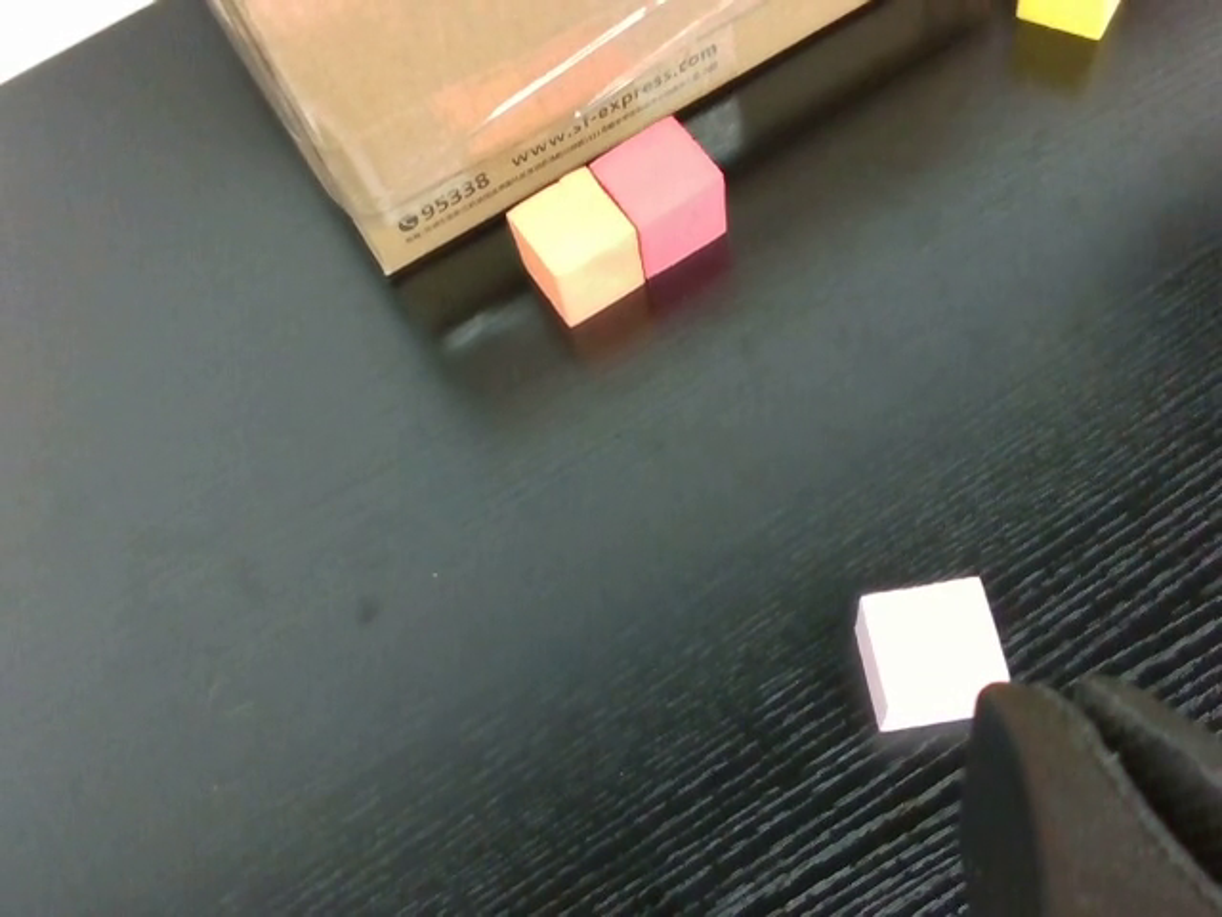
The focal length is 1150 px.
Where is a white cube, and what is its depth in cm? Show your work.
Position in the image: (930, 654)
Edges: (919, 586), (945, 730)
Size in the image = √((945 − 919)² + (730 − 586)²) = 146 px
Actual size ≈ 4.8 cm
Depth = focal length × actual size ÷ size in the image = 1150 × 4.8 ÷ 146 = 37.8 cm
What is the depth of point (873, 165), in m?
0.463
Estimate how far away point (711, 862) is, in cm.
35.6
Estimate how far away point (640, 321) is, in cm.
44.5
